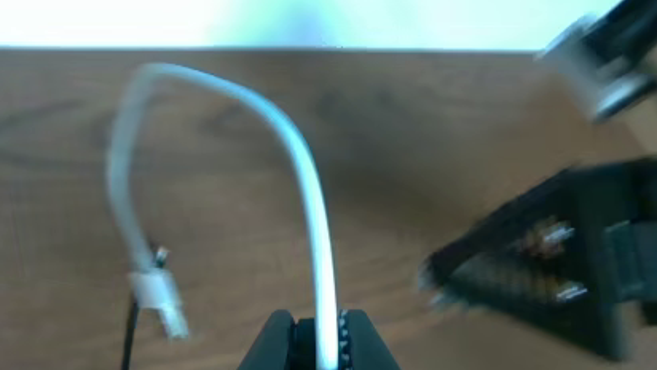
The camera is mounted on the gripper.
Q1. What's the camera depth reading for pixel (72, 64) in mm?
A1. 477

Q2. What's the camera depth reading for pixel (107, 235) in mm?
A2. 407

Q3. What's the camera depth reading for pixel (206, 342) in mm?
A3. 397

